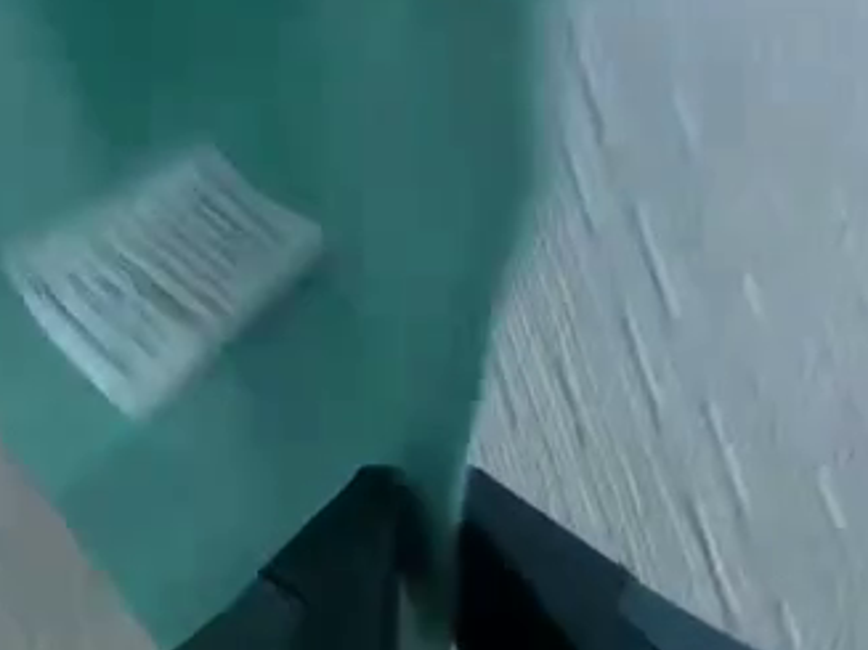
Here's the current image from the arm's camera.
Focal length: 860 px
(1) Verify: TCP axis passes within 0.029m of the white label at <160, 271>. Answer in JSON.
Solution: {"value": false}
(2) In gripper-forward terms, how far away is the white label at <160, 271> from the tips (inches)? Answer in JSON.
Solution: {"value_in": 5.3}
